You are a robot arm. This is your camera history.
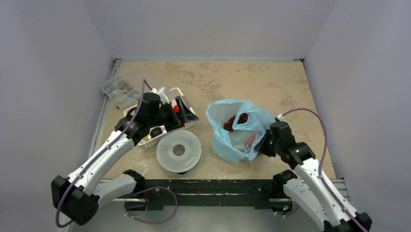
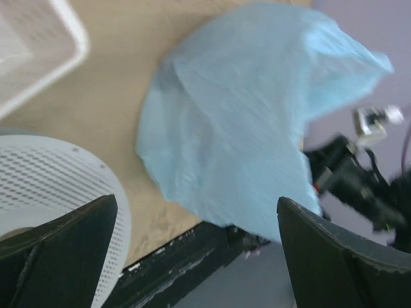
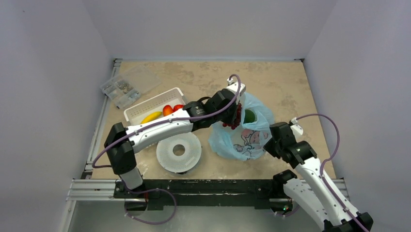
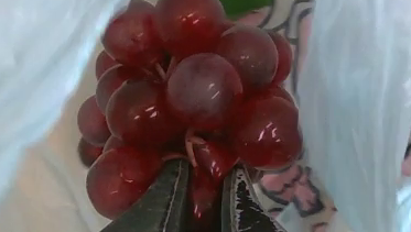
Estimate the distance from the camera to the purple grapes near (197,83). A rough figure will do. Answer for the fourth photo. 126 millimetres
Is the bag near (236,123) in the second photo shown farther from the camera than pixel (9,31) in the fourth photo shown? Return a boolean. true
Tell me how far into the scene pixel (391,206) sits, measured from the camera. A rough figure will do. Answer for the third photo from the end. 362 millimetres
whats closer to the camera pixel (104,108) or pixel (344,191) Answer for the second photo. pixel (104,108)
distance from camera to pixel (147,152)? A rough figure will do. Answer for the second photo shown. 341 millimetres
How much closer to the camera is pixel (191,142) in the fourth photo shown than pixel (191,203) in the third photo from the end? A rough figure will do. 173 millimetres
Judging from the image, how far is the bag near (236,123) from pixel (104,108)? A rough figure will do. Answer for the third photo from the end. 160 millimetres
